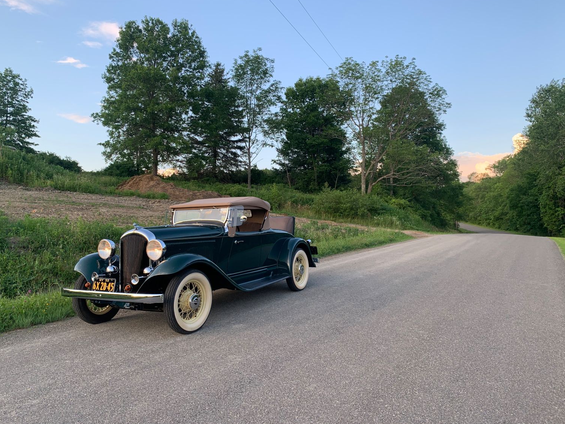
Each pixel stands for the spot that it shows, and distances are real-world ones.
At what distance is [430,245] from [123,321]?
44.3 feet

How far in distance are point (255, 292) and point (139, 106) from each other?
29.0m

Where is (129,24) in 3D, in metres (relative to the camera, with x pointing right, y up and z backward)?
(-13.89, 17.10, -31.96)

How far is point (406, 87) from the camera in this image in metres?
37.4

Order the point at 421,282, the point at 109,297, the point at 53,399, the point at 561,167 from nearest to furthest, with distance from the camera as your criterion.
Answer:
1. the point at 53,399
2. the point at 109,297
3. the point at 421,282
4. the point at 561,167

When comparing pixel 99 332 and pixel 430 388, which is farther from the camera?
pixel 99 332

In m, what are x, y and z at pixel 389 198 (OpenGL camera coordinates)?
(11.34, 1.45, -38.03)

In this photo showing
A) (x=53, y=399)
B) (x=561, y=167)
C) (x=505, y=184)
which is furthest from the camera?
(x=505, y=184)

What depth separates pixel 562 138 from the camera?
36167mm

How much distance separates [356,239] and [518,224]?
48.9 meters

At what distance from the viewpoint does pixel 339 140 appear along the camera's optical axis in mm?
45628

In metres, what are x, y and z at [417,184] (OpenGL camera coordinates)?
(15.05, 3.07, -39.86)

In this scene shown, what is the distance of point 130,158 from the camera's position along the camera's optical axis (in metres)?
32.6

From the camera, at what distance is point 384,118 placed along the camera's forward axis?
128 feet

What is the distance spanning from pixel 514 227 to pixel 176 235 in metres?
66.0

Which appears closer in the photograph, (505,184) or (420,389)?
(420,389)

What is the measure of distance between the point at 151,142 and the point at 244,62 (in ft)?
53.3

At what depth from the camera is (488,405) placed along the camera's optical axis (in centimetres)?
267

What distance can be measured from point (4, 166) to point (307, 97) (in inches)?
1377

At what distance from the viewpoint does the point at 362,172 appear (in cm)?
3989

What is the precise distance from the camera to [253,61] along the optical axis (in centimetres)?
3998

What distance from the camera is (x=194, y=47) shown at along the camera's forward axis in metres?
34.0

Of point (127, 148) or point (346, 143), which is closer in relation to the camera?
point (127, 148)
